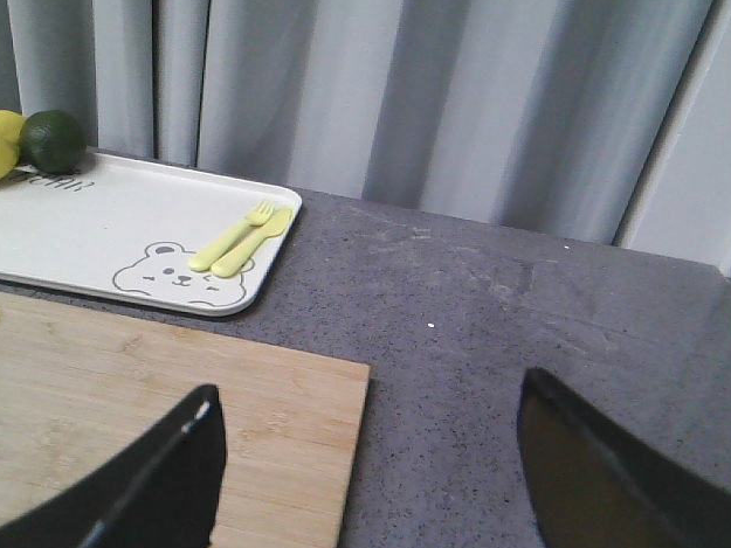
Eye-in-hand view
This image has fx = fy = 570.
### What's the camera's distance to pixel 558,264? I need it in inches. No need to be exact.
Depth: 26 in.

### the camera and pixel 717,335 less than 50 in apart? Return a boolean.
true

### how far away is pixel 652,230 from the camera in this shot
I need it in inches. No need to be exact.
That's 27 in.

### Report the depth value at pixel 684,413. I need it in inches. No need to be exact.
Somewhere near 18 in.

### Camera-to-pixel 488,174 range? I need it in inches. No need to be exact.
Approximately 28 in.

